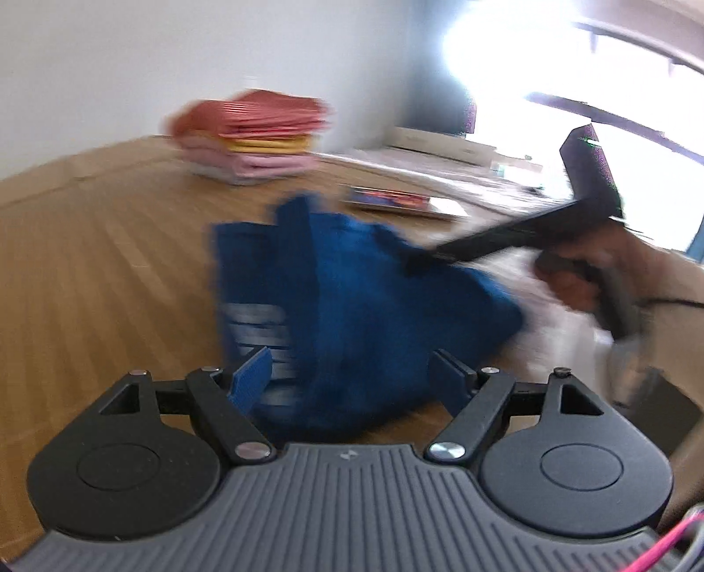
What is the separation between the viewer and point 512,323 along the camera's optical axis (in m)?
0.202

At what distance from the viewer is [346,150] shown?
259.3cm

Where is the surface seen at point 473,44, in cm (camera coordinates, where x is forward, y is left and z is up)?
(260.4, -124.4, 238.0)

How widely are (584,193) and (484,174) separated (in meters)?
2.411

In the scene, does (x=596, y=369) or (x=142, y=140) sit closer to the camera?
(x=596, y=369)

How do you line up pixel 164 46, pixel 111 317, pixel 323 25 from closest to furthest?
pixel 111 317 → pixel 164 46 → pixel 323 25

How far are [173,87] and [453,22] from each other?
9.014 ft

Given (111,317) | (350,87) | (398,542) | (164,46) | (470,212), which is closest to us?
(398,542)

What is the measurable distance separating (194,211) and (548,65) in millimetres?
3448

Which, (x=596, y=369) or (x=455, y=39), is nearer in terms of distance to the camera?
(x=596, y=369)

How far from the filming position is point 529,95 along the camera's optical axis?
253.5cm

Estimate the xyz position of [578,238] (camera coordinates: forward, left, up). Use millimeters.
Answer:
(206, -171, 28)

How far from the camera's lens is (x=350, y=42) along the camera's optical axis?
7.172ft

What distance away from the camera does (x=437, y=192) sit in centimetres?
54.5

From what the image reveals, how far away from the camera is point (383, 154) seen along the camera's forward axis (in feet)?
8.656

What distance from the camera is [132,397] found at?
7.9cm

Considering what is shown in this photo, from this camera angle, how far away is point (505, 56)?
2.488 metres

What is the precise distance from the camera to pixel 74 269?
242 mm

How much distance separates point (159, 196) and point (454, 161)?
267.7cm

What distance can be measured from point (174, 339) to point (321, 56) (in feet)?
8.216

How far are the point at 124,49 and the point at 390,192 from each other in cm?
167.6

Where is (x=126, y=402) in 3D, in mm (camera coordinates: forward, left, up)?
(76, 67, -38)

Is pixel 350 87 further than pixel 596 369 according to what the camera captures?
Yes
